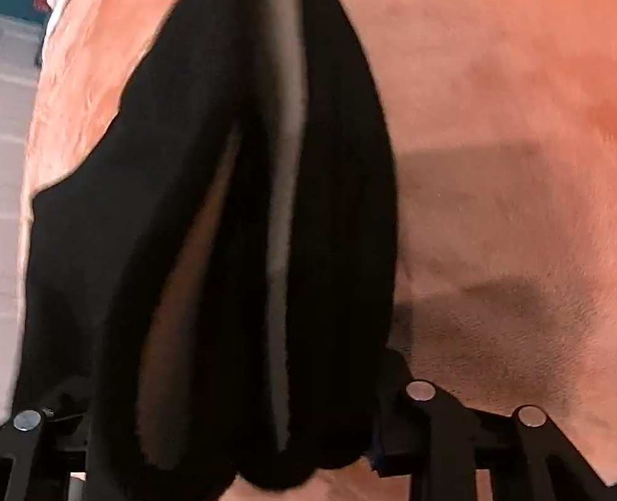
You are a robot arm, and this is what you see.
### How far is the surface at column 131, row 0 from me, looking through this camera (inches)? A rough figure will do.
The surface at column 131, row 0 sits about 13 inches away.

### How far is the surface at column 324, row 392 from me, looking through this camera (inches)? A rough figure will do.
The camera is 3 inches from the surface at column 324, row 392.

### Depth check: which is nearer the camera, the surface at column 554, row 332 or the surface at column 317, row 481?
The surface at column 554, row 332, I think.

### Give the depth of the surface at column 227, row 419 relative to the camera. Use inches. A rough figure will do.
The surface at column 227, row 419 sits about 3 inches away.

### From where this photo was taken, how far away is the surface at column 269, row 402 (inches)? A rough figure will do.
It's 3 inches away.

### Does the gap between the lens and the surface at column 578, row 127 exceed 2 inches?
Yes

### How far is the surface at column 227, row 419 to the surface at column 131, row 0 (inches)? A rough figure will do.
About 17 inches, straight-line.

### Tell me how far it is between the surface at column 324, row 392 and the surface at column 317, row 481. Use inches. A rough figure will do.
3 inches or so.

